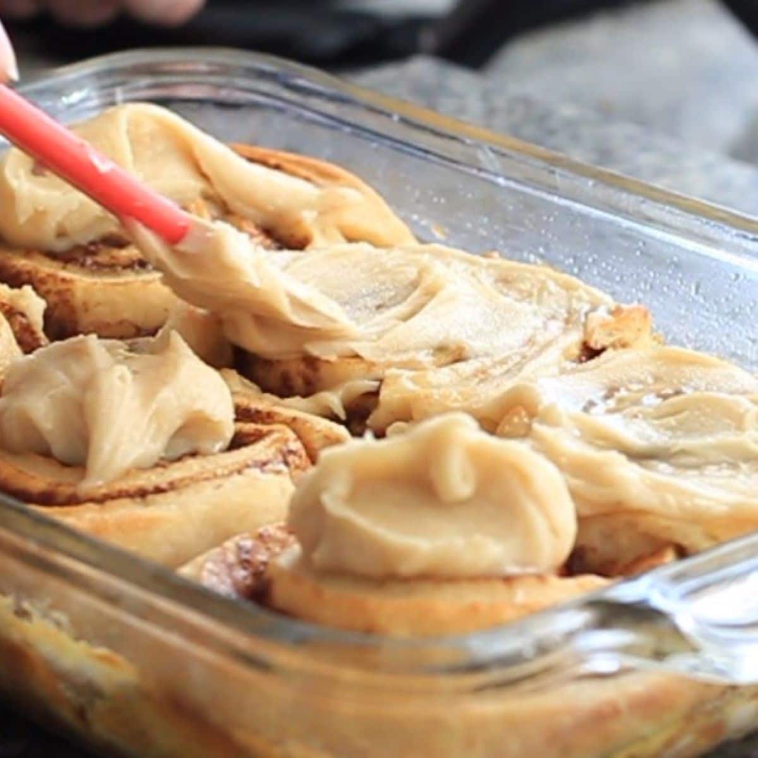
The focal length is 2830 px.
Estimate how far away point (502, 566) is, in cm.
49.2
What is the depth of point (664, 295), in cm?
64.4
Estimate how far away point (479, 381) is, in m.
0.578
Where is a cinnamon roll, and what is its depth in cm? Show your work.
Pixel: (434, 328)
Opposite edges: (177, 290), (650, 321)
Span in the image = √((650 − 177)² + (321 − 290)²) = 474 px
Real span ≈ 10.0 cm
Distance from the camera = focal length × real span ÷ span in the image = 2830 × 10.0 ÷ 474 = 59.7 cm
